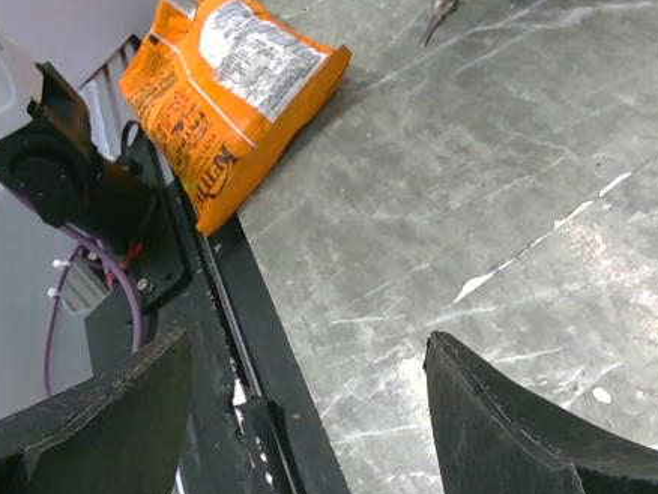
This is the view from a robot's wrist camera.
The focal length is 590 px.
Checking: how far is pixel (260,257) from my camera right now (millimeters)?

~425 mm

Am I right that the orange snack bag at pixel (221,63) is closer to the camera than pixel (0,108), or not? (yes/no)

no

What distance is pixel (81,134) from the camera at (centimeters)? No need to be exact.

~44 cm

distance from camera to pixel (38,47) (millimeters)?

~680 mm

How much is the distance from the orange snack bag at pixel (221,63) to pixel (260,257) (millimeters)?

~168 mm

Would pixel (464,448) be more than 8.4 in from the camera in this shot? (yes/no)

no

